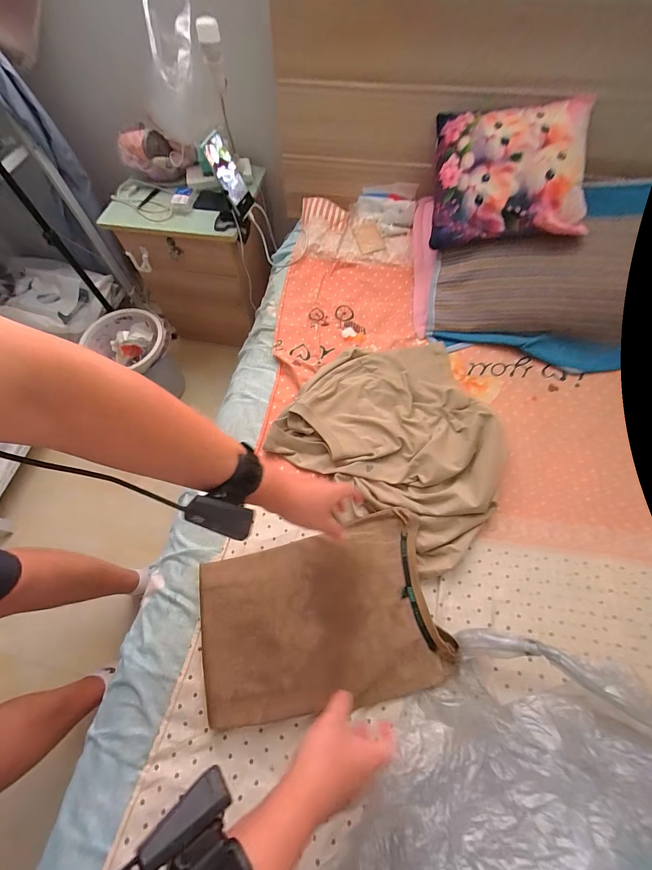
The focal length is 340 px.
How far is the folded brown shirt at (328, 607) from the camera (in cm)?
53.3
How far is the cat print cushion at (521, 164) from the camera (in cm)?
79.7
